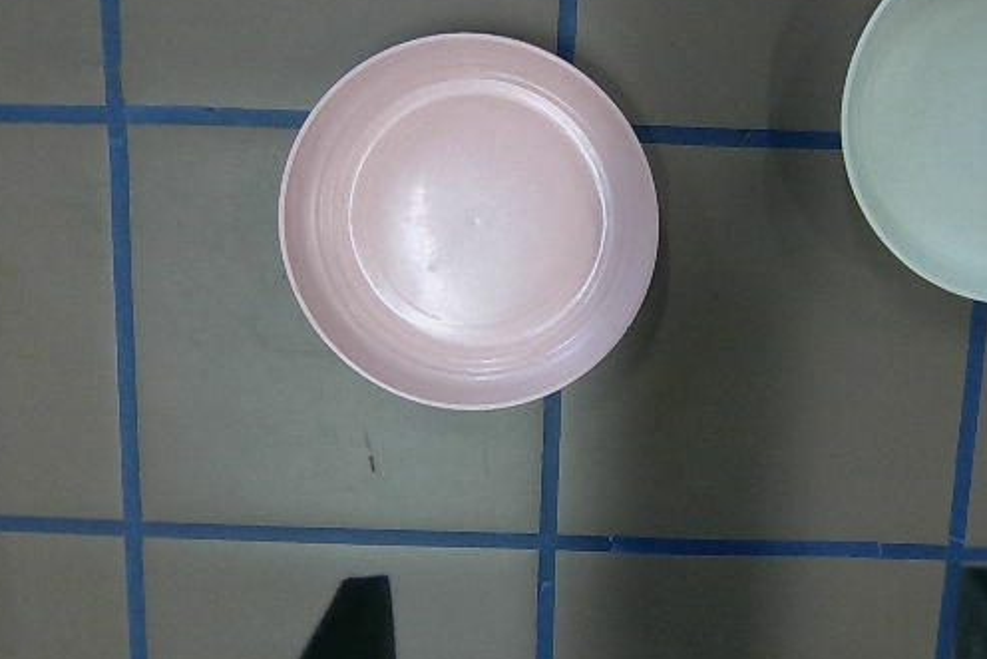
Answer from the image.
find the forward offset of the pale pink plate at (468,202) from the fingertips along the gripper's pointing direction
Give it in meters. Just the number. 0.356
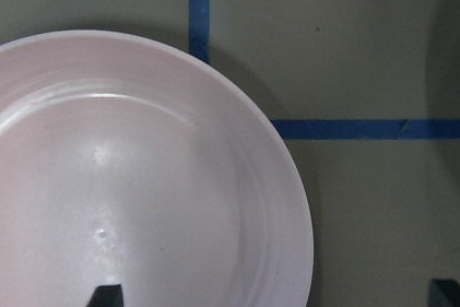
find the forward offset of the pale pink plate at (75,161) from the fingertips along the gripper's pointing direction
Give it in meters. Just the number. 0.088
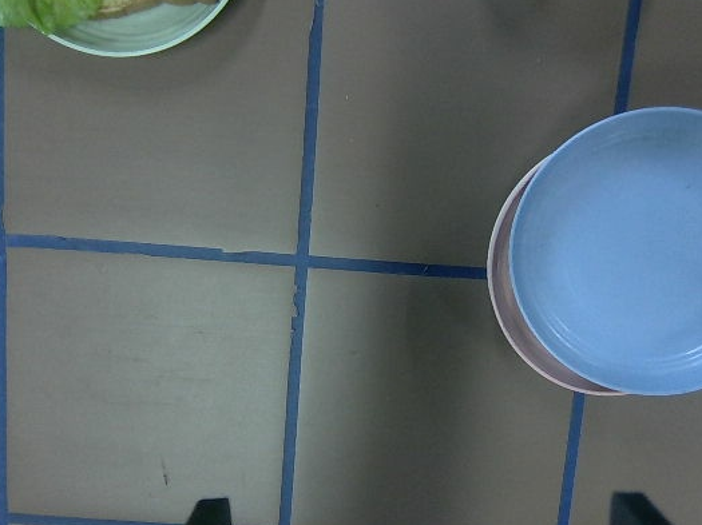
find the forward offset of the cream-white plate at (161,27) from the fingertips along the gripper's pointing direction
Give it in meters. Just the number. 0.331
